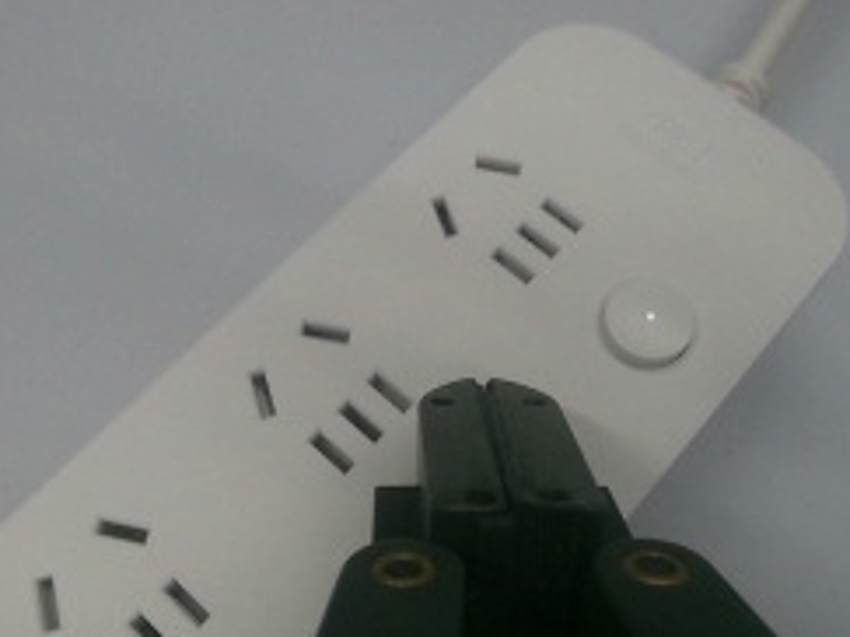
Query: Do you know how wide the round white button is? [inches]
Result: About 0.5 inches, judging by the image.
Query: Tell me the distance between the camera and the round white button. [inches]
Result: 4.6 inches or so.
